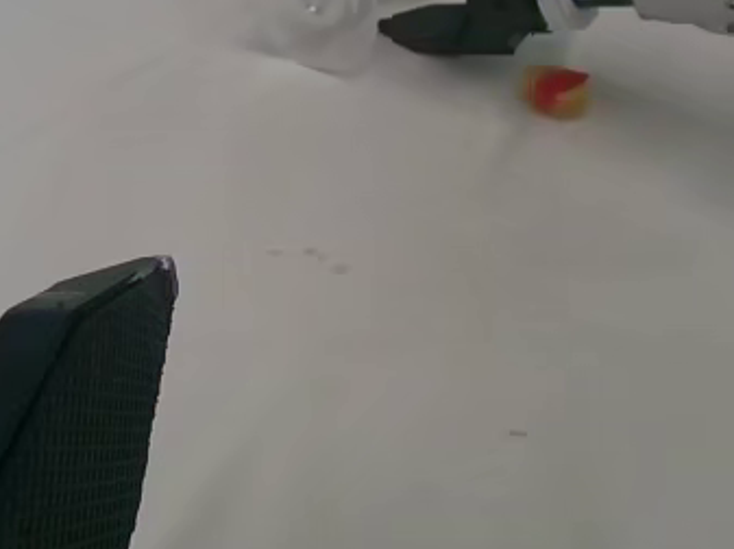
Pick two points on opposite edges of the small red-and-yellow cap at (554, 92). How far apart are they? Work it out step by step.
Actual size ≈ 3.1 cm
Edge pixels: (521, 92), (589, 92)
Size in pixels = 589 − 521 = 68 px
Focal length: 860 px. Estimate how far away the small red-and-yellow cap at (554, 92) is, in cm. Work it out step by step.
Depth = focal length × actual size / size in pixels = 860 × 3.1 / 68 = 39.2 cm
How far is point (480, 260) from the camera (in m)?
0.307
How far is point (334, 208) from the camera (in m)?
0.323
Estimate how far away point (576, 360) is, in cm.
27.1
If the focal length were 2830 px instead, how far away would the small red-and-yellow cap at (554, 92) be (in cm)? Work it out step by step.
Depth = focal length × actual size / size in pixels = 2830 × 3.1 / 68 = 129.0 cm
